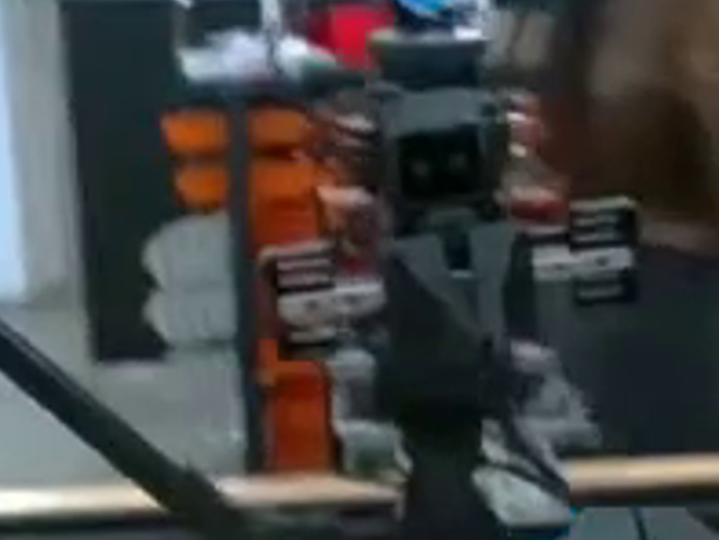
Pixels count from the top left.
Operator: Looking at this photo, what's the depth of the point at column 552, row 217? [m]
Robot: 0.58 metres
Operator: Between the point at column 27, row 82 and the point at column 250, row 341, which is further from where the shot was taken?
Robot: The point at column 27, row 82
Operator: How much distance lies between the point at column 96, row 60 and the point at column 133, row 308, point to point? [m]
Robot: 0.77 metres
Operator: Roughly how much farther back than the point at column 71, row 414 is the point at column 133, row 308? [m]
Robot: 3.06 metres
